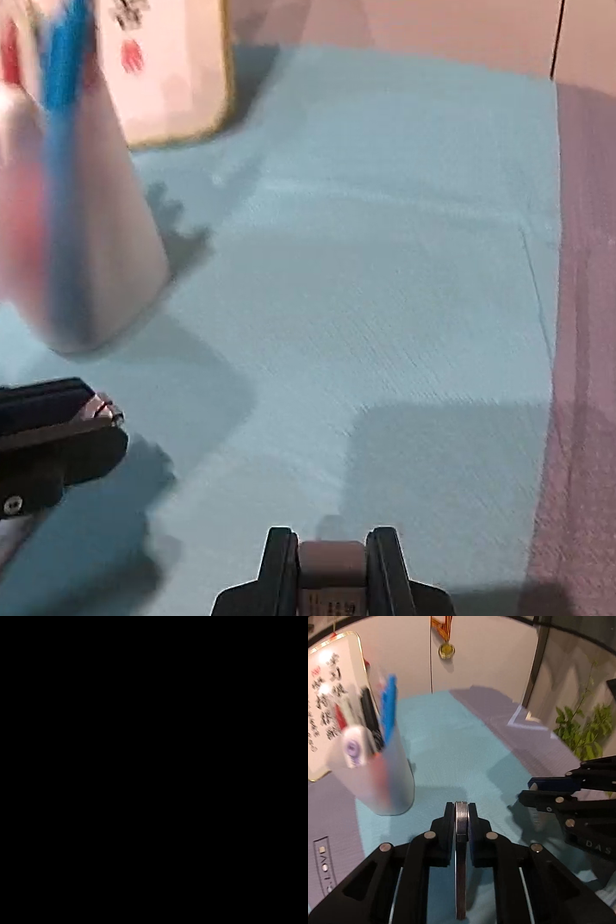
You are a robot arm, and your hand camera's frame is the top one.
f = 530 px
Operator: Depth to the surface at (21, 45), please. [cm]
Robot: 16.8 cm
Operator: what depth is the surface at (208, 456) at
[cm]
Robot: 17.0 cm
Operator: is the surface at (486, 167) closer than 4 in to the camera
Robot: no
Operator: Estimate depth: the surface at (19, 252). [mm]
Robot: 160 mm
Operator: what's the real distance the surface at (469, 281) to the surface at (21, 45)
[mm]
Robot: 204 mm
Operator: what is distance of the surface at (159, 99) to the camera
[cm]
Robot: 29.1 cm
